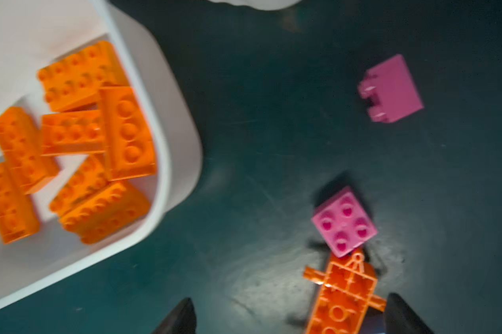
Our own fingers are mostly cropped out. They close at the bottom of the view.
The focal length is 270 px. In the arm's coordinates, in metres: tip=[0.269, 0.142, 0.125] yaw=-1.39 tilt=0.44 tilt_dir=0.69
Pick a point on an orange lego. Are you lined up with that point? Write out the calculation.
Orange lego: pixel (11, 208)
Going straight down, the gripper lands at: (312, 218)
Gap right in the picture ≈ -0.266 m
Gap up in the picture ≈ -0.002 m
Picture right, in the arm's axes = (cos(yaw), sin(yaw)) = (cos(-1.39), sin(-1.39)) = (0.180, -0.984)
Picture up, in the arm's axes = (-sin(yaw), cos(yaw)) = (0.984, 0.180)
Move = gap right × picture right + gap up × picture up = -0.266 × (0.180, -0.984) + (-0.002) × (0.984, 0.180) = (-0.050, 0.261) m
Target = tip + move = (0.269, 0.142) + (-0.050, 0.261) = (0.219, 0.403) m
Length of the move = √((-0.050)² + 0.261²) = 0.266 m
Lined up (within 0.02 m)? 0.266 ≥ 0.02, so no
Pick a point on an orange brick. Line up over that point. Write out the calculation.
Orange brick: pixel (35, 168)
Going straight down, the gripper lands at: (312, 218)
Gap right in the picture ≈ -0.238 m
Gap up in the picture ≈ 0.031 m
Picture right, in the arm's axes = (cos(yaw), sin(yaw)) = (cos(-1.39), sin(-1.39)) = (0.180, -0.984)
Picture up, in the arm's axes = (-sin(yaw), cos(yaw)) = (0.984, 0.180)
Move = gap right × picture right + gap up × picture up = -0.238 × (0.180, -0.984) + 0.031 × (0.984, 0.180) = (-0.012, 0.240) m
Target = tip + move = (0.269, 0.142) + (-0.012, 0.240) = (0.257, 0.382) m
Length of the move = √((-0.012)² + 0.240²) = 0.240 m
Lined up already (within 0.02 m)? 0.240 ≥ 0.02, so no
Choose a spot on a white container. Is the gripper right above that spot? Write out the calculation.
White container: pixel (40, 12)
Going straight down, the gripper lands at: (312, 218)
Gap right in the picture ≈ -0.180 m
Gap up in the picture ≈ 0.135 m
Picture right, in the arm's axes = (cos(yaw), sin(yaw)) = (cos(-1.39), sin(-1.39)) = (0.180, -0.984)
Picture up, in the arm's axes = (-sin(yaw), cos(yaw)) = (0.984, 0.180)
Move = gap right × picture right + gap up × picture up = -0.180 × (0.180, -0.984) + 0.135 × (0.984, 0.180) = (0.100, 0.201) m
Target = tip + move = (0.269, 0.142) + (0.100, 0.201) = (0.369, 0.343) m
Length of the move = √(0.100² + 0.201²) = 0.225 m
Lined up (within 0.02 m)? 0.225 ≥ 0.02, so no
